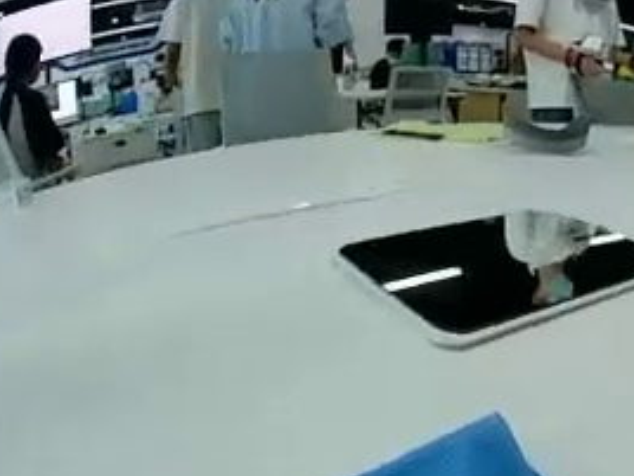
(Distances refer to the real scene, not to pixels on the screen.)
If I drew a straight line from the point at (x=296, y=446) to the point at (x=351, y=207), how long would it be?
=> Approximately 35.0 centimeters.
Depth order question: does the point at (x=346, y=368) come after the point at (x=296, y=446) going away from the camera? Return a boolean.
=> True
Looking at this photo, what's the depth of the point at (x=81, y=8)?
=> Approximately 241.4 centimeters.
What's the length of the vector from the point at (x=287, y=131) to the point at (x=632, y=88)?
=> Approximately 124.6 centimeters.
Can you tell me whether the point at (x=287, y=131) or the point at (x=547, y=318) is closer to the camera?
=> The point at (x=547, y=318).
